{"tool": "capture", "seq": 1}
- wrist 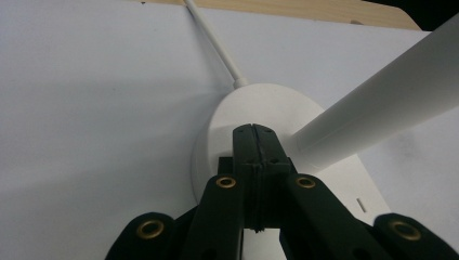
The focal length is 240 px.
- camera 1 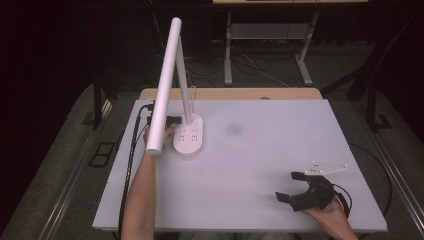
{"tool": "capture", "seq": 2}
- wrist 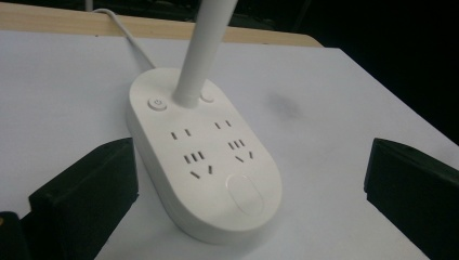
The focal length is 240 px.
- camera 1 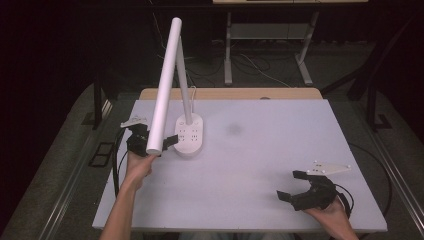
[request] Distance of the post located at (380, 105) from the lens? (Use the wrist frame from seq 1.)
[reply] around 7.7 cm
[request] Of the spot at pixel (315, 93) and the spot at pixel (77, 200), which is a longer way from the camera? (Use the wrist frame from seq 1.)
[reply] the spot at pixel (315, 93)
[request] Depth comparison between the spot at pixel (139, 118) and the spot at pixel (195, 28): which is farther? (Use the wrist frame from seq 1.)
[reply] the spot at pixel (195, 28)
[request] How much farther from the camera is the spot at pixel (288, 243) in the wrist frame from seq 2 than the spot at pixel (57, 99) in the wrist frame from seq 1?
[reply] 8.0 cm
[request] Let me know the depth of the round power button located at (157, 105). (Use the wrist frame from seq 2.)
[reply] around 20.1 cm
